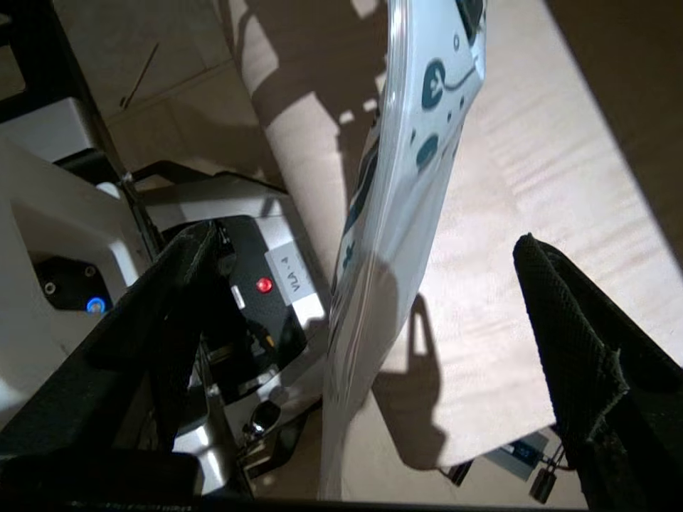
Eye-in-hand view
i need the depth for the surface at (439, 338)
a: 11.4 inches b: 18.7 inches
Answer: a
Relative to the camera, is the surface at (225, 185) farther off than the surface at (297, 462)?
a: Yes b: No
Answer: b
Tell me the distance from the viewpoint to the surface at (650, 48).
a: 23.2 inches b: 6.3 inches c: 12.1 inches
Answer: c
camera to the surface at (31, 345) distance pls
a: 7.4 inches b: 12.5 inches
Answer: a
Checking: how far is the surface at (425, 414) from my camera right now?
a: 20.8 inches b: 11.3 inches
Answer: b
Guess how far the surface at (679, 55) is from the lens.
a: 5.5 inches b: 12.1 inches c: 2.5 inches
Answer: b
